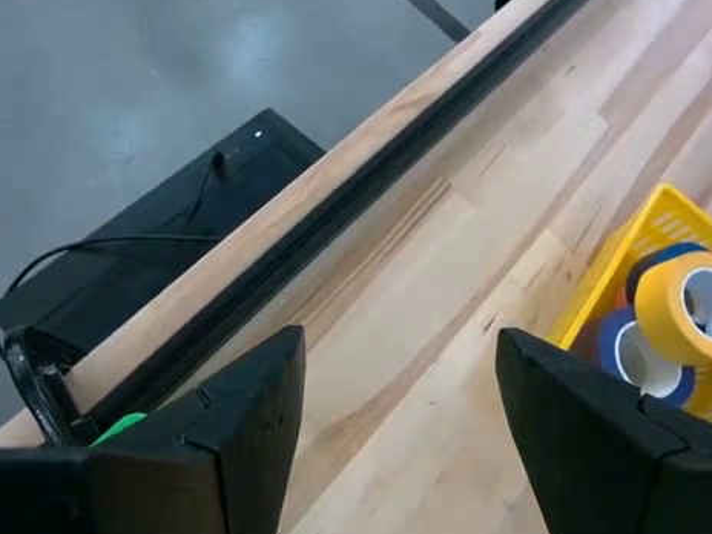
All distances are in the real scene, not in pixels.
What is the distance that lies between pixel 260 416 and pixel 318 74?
1436 millimetres

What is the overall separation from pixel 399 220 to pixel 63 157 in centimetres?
113.2

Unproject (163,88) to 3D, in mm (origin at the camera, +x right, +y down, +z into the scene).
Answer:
(-496, -460, 1282)

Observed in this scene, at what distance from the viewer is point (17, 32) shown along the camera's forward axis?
1248 millimetres

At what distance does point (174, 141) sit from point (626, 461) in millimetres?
1317

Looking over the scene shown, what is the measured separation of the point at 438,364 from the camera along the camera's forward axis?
30.0 cm

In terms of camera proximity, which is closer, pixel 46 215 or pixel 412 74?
pixel 46 215

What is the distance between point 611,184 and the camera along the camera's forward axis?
372 millimetres

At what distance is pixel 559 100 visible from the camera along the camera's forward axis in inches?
15.29

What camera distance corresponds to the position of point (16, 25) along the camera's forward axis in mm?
1254

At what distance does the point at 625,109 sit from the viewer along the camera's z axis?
1.315 ft

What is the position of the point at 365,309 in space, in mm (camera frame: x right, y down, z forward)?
(6, 26, 301)

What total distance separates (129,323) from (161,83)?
119.3cm

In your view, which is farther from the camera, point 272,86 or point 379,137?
point 272,86

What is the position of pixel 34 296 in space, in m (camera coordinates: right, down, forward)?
(-0.386, 0.036, 0.594)

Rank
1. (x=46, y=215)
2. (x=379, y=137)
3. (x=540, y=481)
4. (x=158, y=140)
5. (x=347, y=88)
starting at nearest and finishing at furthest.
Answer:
(x=540, y=481), (x=379, y=137), (x=46, y=215), (x=158, y=140), (x=347, y=88)

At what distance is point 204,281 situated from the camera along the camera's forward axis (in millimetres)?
280

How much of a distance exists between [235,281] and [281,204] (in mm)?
61

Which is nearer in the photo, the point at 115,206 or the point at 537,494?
the point at 537,494

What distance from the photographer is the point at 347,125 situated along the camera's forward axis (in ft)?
4.449

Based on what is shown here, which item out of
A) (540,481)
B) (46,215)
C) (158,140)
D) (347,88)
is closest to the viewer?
(540,481)

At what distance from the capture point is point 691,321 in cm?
25.7

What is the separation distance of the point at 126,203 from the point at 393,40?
895 mm
